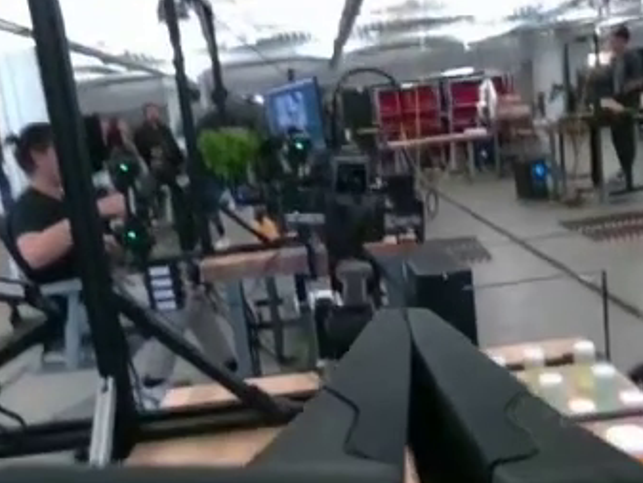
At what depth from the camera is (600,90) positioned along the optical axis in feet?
16.031

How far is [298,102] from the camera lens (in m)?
3.050

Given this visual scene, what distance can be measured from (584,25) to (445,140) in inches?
57.56

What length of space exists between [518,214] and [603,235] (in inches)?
28.04

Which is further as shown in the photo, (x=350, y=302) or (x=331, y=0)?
(x=331, y=0)

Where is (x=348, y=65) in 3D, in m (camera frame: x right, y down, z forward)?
(0.214, -1.369, 4.782)

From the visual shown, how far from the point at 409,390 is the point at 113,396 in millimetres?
927

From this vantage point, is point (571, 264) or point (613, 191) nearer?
point (571, 264)

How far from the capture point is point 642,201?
5292 millimetres

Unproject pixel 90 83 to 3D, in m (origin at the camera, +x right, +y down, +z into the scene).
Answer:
(-1.653, -1.139, 4.471)

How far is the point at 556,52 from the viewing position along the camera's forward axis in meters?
4.865

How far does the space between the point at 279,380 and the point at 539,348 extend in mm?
474

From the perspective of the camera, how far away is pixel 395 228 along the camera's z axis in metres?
0.812

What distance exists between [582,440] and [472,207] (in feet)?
17.214

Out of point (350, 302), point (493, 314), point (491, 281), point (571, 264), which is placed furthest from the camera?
point (571, 264)

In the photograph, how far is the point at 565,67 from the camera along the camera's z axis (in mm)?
4899

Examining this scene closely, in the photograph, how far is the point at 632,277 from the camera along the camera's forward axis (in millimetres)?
4004

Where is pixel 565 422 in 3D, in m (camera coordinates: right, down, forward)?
(0.026, 0.019, 0.064)

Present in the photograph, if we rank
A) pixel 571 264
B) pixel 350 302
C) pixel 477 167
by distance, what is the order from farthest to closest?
pixel 477 167 > pixel 571 264 > pixel 350 302

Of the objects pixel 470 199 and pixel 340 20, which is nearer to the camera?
pixel 340 20

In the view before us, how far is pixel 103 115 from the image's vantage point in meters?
4.172

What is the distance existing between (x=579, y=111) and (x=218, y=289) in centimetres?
387.4

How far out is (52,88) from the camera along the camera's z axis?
0.857 metres
